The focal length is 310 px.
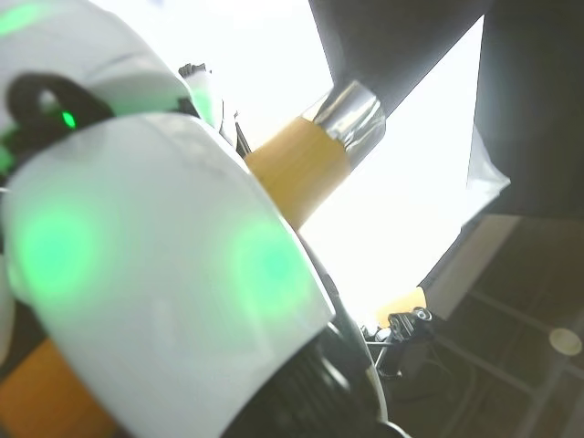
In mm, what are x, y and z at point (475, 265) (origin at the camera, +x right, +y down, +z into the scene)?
(1150, 129, 1995)

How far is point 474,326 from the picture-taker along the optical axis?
75.59 inches

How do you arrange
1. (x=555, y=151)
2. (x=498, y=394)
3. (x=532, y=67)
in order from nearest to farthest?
1. (x=532, y=67)
2. (x=555, y=151)
3. (x=498, y=394)

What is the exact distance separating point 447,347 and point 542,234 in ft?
3.197

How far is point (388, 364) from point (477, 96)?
1.565 feet

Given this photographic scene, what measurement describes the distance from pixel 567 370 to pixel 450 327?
63.9 cm

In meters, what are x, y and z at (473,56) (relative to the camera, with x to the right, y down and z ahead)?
(0.252, -0.282, 0.436)

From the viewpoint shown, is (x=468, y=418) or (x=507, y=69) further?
(x=468, y=418)

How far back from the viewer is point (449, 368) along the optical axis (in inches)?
75.15

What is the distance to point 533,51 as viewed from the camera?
42.6 centimetres

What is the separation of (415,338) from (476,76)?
0.415 meters

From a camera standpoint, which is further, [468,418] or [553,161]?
[468,418]

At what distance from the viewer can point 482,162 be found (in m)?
0.622

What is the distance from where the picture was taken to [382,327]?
0.369 meters

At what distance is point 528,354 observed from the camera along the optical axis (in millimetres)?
1768

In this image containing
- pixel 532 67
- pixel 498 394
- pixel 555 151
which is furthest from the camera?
pixel 498 394

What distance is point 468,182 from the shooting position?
0.643 meters

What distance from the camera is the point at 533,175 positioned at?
0.635 m

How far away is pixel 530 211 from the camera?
0.751 meters

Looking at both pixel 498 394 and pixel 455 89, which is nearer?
pixel 455 89

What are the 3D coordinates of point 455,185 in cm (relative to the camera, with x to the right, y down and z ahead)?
(30.7, -12.1, 60.4)

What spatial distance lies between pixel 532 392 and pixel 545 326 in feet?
1.312

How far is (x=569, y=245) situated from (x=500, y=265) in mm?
431
